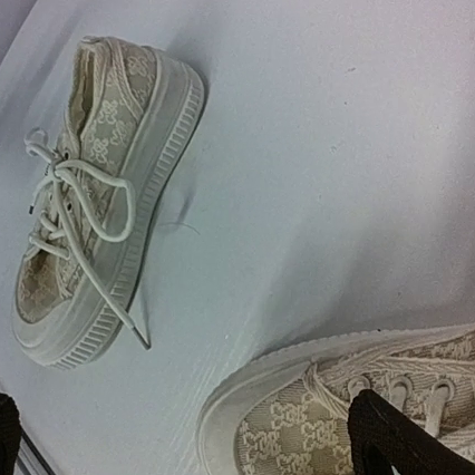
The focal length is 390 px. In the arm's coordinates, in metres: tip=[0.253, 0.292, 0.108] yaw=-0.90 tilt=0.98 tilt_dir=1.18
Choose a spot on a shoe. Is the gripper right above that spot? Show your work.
Shoe: at (132, 116)
Where the gripper would land: (281, 392)
Offset right in the image ≈ -0.082 m
Offset up in the image ≈ 0.159 m
Image right, in the arm's axes = (cos(yaw), sin(yaw)) = (cos(-0.90), sin(-0.90)) = (0.622, -0.783)
Image up, in the arm's axes = (-sin(yaw), cos(yaw)) = (0.783, 0.622)
Move = offset right × image right + offset up × image up = -0.082 × (0.622, -0.783) + 0.159 × (0.783, 0.622) = (0.073, 0.163) m
New position = tip + move = (0.253, 0.292) + (0.073, 0.163) = (0.326, 0.455) m
Distance to move = √(0.073² + 0.163²) = 0.179 m
Lined up (within 0.02 m)? 0.179 ≥ 0.02, so no
